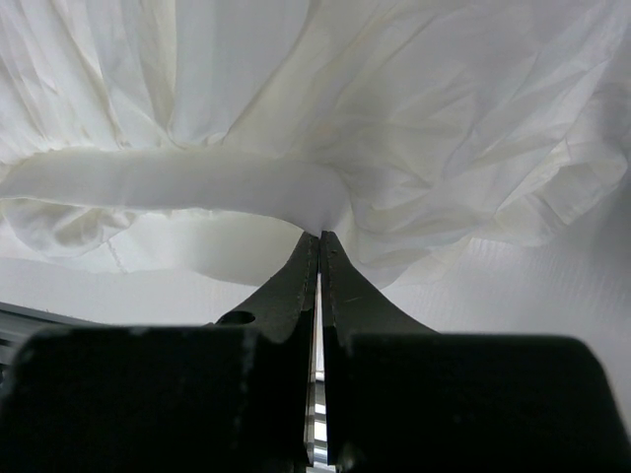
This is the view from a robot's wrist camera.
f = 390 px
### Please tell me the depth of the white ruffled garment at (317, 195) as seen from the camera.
Approx. 19 cm

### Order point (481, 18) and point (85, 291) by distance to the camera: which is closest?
Point (481, 18)

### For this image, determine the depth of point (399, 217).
Approx. 20 cm

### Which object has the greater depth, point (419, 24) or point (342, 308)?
Point (419, 24)

